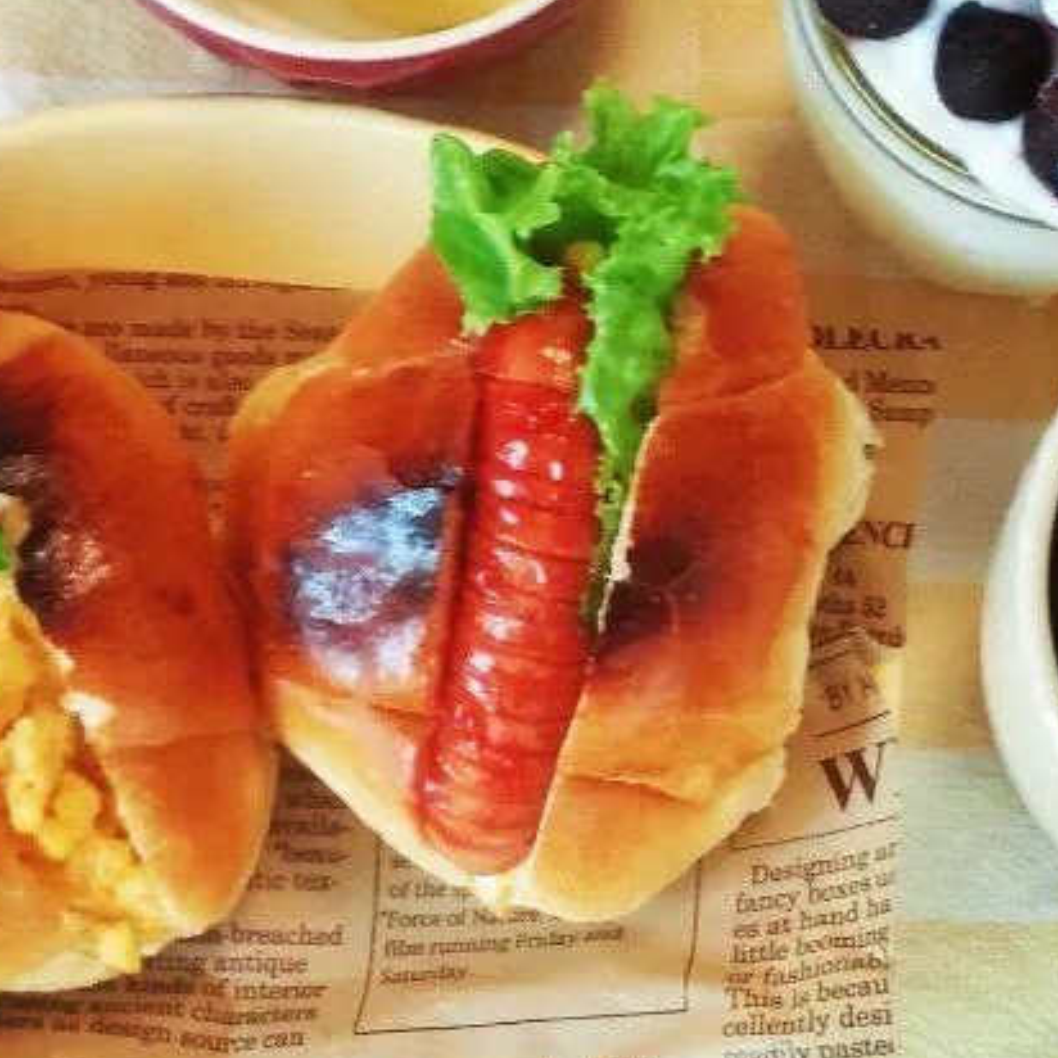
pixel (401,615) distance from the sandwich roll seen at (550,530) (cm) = 2.0
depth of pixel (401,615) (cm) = 35.7
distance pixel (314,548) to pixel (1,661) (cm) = 3.8
